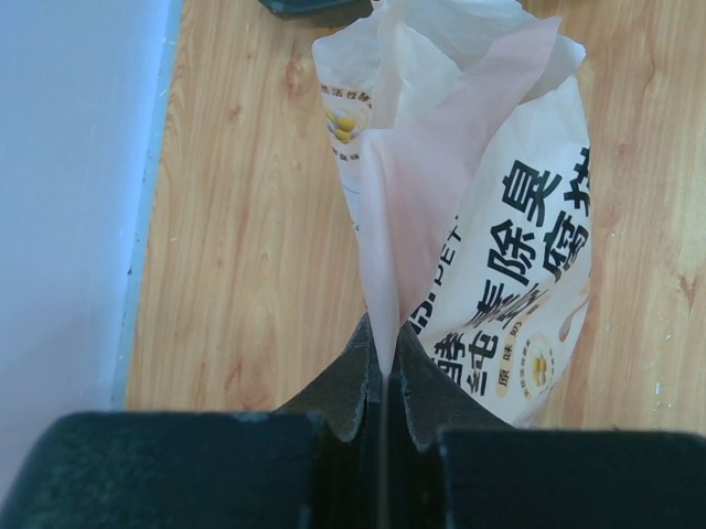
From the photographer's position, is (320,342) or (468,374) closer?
(468,374)

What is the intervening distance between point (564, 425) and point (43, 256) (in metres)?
0.483

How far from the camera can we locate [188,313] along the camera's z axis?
0.496 m

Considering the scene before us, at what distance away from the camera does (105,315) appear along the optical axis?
53.6cm

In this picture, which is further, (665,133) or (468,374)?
(665,133)

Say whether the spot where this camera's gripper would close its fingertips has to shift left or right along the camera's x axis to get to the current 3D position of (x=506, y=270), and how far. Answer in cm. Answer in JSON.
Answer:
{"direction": "right", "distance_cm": 5.0}

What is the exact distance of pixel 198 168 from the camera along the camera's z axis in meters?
0.499

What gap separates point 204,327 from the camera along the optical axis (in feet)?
1.600

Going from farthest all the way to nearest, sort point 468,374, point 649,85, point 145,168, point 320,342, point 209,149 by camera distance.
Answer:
point 145,168, point 209,149, point 320,342, point 649,85, point 468,374

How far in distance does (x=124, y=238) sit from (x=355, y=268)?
0.280 metres

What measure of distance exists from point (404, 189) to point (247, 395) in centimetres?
39.4

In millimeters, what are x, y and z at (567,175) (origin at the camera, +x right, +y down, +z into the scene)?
(88, -36, 188)

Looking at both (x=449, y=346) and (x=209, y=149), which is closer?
(x=449, y=346)

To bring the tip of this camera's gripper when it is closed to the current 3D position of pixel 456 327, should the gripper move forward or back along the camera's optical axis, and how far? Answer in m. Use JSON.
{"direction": "forward", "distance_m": 0.027}

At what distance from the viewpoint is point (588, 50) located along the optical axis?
35.2cm

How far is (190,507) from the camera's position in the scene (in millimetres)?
31

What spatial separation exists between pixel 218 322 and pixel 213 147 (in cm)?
17.6

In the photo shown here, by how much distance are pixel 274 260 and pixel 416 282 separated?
13.90 inches

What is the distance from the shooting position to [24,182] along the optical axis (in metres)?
0.441

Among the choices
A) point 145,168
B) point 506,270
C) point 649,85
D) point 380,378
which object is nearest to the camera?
point 380,378

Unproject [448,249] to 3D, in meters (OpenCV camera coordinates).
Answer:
(0.034, -0.005, 0.165)

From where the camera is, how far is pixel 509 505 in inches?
1.15

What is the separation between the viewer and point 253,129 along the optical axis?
0.473m

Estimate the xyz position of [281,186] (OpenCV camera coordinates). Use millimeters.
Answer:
(-66, -73, 458)

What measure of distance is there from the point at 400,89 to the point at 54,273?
45.3 centimetres

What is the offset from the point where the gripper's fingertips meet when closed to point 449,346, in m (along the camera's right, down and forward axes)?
(0.028, 0.014, 0.038)

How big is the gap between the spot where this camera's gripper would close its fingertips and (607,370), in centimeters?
26.7
